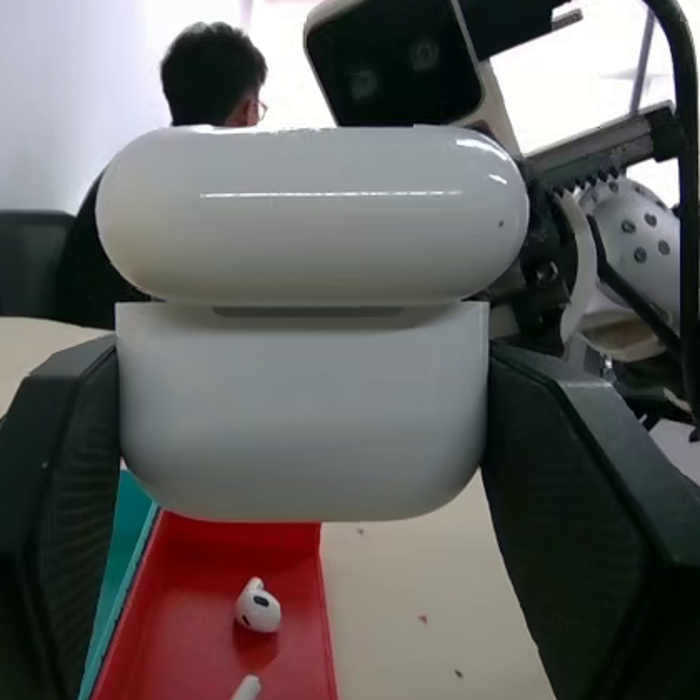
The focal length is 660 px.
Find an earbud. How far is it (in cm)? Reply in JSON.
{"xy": [259, 610], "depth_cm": 27.9}
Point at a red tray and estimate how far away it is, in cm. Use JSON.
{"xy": [207, 664], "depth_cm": 26.0}
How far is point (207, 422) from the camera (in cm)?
8.6
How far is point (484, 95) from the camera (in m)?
0.177
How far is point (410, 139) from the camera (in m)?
0.082
